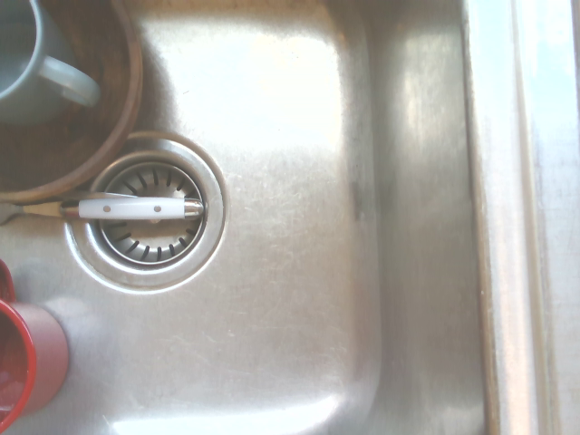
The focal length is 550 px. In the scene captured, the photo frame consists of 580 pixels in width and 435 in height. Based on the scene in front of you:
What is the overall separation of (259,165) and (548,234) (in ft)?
0.790

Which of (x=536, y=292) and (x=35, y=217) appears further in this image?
(x=35, y=217)

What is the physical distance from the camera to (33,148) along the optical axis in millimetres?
402

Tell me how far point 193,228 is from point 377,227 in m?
0.139

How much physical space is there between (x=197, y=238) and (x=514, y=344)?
0.257m

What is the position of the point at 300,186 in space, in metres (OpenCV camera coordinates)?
(0.007, -0.020, 0.419)

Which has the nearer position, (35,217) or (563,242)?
(563,242)

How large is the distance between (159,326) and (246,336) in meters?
0.065

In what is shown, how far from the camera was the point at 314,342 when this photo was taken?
0.411 m

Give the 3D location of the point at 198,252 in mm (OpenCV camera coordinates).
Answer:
(-69, 30, 413)

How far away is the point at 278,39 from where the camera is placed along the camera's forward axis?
423mm

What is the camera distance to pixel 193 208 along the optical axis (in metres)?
0.412

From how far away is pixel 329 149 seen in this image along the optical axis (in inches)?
16.57

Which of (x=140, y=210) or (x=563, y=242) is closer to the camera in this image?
(x=563, y=242)

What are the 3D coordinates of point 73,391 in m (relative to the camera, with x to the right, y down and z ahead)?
(-0.157, 0.130, 0.402)

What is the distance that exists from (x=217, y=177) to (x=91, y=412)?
0.635 feet

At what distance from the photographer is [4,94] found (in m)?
0.318

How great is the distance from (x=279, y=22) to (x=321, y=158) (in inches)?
4.29

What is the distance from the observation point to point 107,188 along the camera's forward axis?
1.360 ft

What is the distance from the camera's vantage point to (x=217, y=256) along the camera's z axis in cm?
41.3

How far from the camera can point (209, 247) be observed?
41.4 cm
